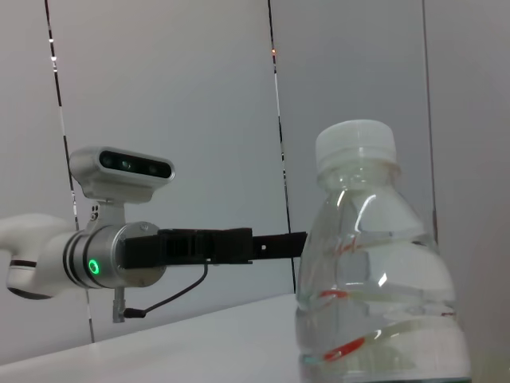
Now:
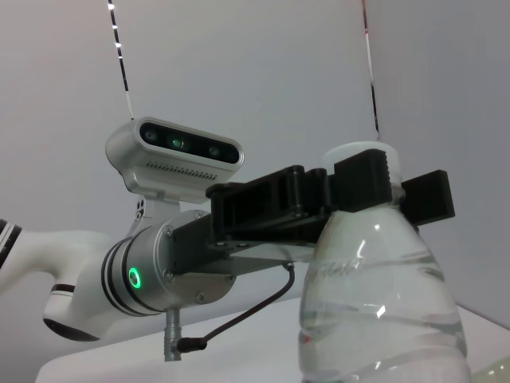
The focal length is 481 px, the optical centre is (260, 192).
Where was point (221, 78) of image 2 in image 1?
[152, 117]
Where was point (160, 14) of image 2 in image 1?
[100, 59]
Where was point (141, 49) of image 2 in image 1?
[80, 88]
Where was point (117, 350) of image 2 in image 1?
[44, 362]
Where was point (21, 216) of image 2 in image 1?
out of view
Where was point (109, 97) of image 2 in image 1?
[48, 129]
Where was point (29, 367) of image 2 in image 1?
out of view
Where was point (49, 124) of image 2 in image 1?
out of view
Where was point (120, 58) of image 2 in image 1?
[60, 95]
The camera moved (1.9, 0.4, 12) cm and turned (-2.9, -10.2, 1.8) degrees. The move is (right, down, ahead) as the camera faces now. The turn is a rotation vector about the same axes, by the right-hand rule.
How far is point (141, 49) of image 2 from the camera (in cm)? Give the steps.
In image 1: (80, 88)
Lens distortion: small
With the camera's turn undone = (80, 88) rotated by (2.9, 10.2, -1.8) degrees = (168, 72)
Shift in x = 168 - 141 = 27 px
Pixels from centre = 168 - 260 = -92 px
Depth = (focal length * move right - pixels from centre * move ahead) / shift = (481 * 1.9 - (-92) * 12) / 27 = (913.9 - (-1104)) / 27 = 2017.9 / 27 = 74.7 cm
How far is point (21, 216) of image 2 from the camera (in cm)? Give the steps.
In image 1: out of view, so can't triangulate
Estimated depth: about 72.0 cm
